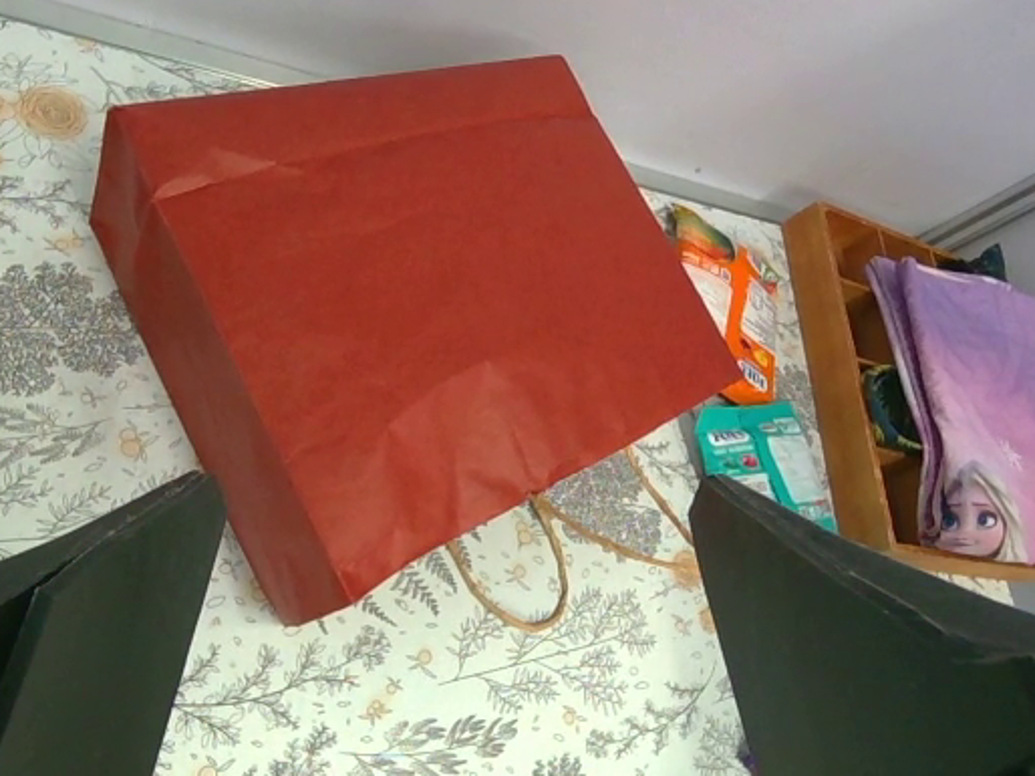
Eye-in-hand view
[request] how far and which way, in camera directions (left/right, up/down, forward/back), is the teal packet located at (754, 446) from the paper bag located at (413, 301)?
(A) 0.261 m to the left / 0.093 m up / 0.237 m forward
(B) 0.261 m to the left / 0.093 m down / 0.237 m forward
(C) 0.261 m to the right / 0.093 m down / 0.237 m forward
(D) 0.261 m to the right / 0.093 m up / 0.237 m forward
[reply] C
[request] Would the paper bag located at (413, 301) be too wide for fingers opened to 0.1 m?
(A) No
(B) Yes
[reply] B
